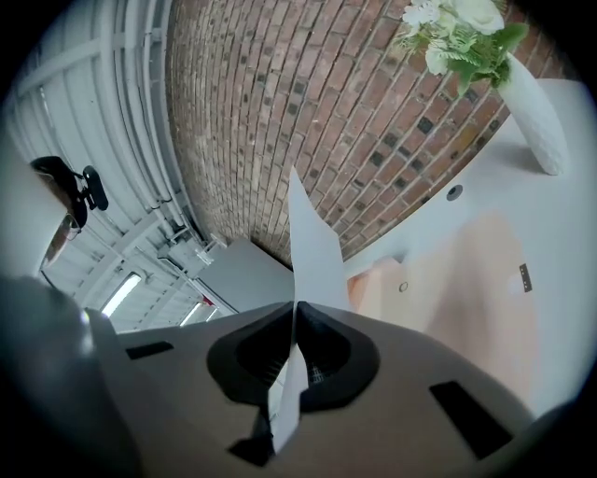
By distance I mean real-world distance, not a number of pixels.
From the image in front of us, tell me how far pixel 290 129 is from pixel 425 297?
673 millimetres

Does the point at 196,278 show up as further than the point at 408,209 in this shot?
Yes

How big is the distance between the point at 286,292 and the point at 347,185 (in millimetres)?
866

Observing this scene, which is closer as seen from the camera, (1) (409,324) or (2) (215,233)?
(1) (409,324)

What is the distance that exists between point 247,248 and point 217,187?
554mm

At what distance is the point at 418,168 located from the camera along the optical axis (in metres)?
0.355

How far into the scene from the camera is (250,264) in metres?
1.062

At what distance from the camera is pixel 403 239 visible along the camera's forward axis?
16.64 inches

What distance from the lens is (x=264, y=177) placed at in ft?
2.351

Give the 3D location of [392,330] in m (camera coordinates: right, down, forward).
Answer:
(0.050, 0.052, 0.060)

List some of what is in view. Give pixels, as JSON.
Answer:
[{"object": "folder", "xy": [447, 281]}, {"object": "vase", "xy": [531, 103]}, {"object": "paper", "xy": [312, 238]}]

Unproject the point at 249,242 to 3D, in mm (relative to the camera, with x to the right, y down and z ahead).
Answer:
(-425, 61, 1165)

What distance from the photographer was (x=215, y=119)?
1.909 feet

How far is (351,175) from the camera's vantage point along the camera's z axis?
19.62 inches

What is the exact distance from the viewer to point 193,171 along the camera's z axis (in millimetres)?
1048

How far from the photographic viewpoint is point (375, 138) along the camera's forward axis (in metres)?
0.371

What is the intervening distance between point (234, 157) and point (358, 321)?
2.979 feet

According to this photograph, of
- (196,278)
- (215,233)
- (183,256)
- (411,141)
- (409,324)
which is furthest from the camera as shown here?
(183,256)
